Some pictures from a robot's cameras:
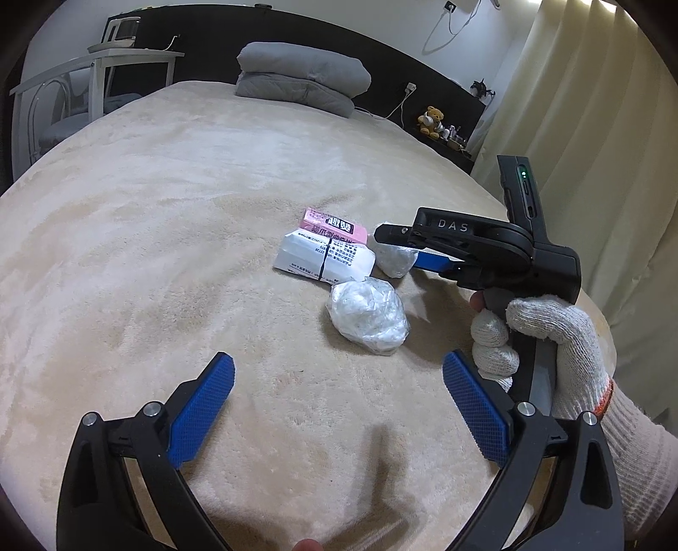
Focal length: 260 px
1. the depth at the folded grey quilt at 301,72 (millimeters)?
947 millimetres
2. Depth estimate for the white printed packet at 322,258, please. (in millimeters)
207 millimetres
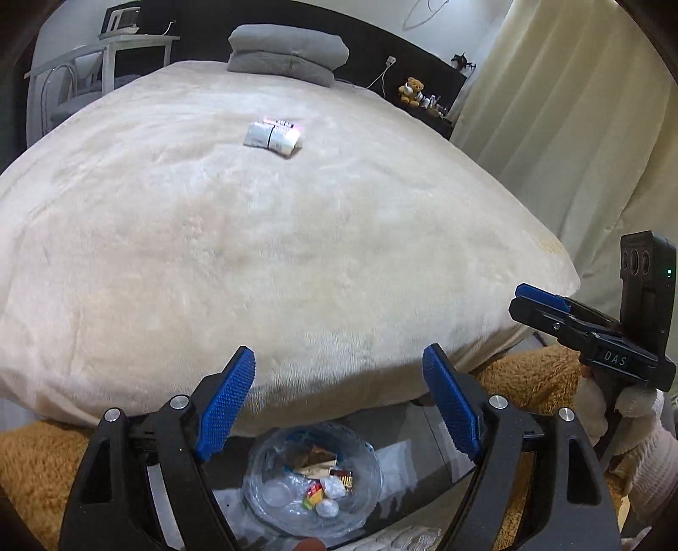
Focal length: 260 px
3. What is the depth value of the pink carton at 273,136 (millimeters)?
317 millimetres
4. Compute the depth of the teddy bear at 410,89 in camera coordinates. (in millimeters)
1643 millimetres
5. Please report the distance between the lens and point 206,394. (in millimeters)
77 millimetres
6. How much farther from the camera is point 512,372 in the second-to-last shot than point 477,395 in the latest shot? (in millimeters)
67 millimetres
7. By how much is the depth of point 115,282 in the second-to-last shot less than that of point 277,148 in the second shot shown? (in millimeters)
193 millimetres
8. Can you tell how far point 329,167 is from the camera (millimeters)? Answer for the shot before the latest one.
422 millimetres
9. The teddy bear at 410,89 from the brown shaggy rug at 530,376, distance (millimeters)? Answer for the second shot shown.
2193 millimetres
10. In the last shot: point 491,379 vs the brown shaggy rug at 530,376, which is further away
point 491,379
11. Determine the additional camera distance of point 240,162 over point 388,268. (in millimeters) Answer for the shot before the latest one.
90 millimetres
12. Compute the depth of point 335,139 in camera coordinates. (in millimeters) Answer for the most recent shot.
429 millimetres
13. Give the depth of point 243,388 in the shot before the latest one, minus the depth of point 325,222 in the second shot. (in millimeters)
-122 millimetres
